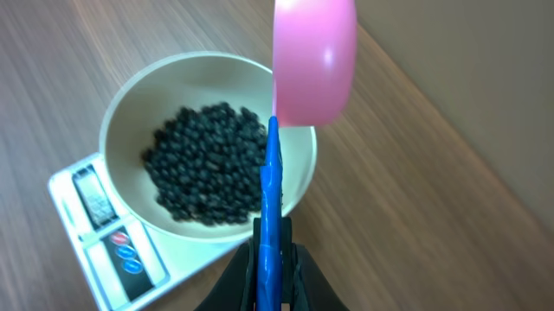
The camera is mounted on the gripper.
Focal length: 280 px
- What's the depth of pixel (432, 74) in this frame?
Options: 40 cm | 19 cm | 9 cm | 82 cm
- 40 cm
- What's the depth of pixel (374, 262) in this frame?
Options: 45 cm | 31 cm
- 31 cm
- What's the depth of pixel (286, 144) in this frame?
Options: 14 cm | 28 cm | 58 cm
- 28 cm
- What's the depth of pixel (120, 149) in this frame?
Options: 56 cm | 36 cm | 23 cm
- 23 cm
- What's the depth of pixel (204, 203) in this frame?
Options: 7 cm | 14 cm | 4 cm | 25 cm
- 25 cm
